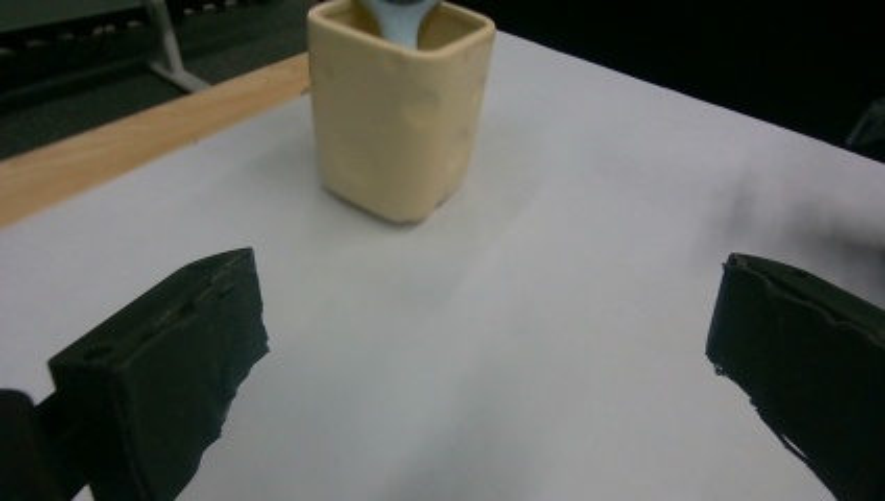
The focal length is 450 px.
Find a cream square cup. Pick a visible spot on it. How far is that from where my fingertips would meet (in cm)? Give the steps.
Where the fingertips would meet: at (481, 281), depth ≈ 11.4 cm
Cream square cup: at (399, 99), depth ≈ 22.3 cm
Ahead = object depth - fingertip depth = 22.3 - 11.4 = 10.9 cm
Right of the fingertips ≈ -3.1 cm
Down from the fingertips ≈ -8.2 cm
Total distance = √(ahead² + right² + down²) = √(10.9² + (-3.1)² + (-8.2)²) = 14.0 cm
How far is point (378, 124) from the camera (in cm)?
23.8
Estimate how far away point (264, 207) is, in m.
0.284
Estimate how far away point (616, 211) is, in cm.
32.9
